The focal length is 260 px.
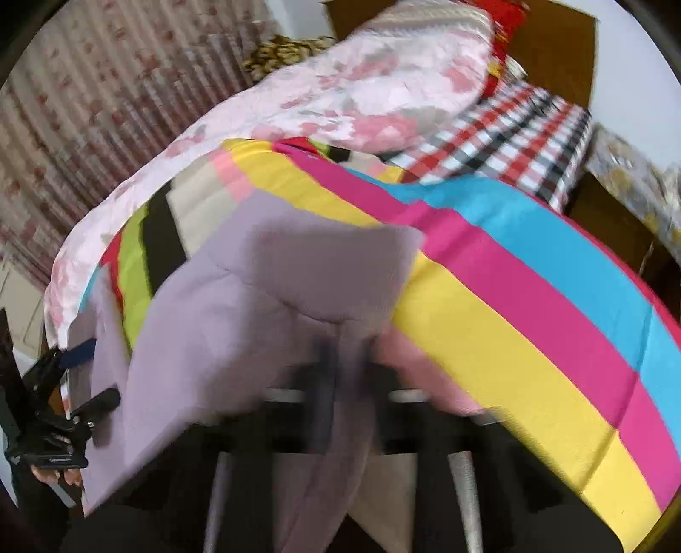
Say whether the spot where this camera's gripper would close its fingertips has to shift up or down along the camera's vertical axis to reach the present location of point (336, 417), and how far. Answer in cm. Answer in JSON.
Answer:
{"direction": "down", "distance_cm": 2.4}

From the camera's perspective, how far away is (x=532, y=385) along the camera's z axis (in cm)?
10.0

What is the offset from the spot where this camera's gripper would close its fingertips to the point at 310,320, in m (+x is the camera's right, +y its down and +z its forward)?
(-0.019, -0.016, 0.014)

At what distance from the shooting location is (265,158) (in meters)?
0.24

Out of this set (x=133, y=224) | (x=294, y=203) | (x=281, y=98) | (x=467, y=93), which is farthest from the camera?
(x=281, y=98)

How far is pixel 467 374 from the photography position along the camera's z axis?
11.3cm

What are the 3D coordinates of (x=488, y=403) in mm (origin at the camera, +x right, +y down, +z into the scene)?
(70, 58, 103)

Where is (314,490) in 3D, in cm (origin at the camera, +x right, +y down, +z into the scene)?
(-1.3, 9.3, 9.0)

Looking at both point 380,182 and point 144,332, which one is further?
point 380,182

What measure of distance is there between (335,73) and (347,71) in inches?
2.45

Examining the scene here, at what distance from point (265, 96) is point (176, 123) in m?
0.97

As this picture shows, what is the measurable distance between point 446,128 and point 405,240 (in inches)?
21.28

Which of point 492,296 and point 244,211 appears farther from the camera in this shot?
point 244,211

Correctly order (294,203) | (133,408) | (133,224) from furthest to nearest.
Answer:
1. (133,224)
2. (294,203)
3. (133,408)

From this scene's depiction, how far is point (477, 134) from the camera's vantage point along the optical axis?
1.646 ft

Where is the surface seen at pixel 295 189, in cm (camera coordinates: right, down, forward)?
(-3.9, -7.7, 20.9)

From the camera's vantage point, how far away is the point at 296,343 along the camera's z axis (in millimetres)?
136

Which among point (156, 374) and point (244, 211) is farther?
point (244, 211)

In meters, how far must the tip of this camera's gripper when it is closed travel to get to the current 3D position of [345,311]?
0.02

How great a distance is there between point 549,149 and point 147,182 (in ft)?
3.22

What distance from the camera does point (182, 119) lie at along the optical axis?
1196 mm

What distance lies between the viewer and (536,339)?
4.38 inches

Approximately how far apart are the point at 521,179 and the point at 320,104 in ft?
1.66

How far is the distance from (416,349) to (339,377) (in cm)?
4.0

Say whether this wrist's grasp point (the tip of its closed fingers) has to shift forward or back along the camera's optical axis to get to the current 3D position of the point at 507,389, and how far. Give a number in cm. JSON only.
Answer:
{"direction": "back", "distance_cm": 2.6}

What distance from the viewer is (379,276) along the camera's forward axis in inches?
5.70

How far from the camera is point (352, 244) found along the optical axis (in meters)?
0.16
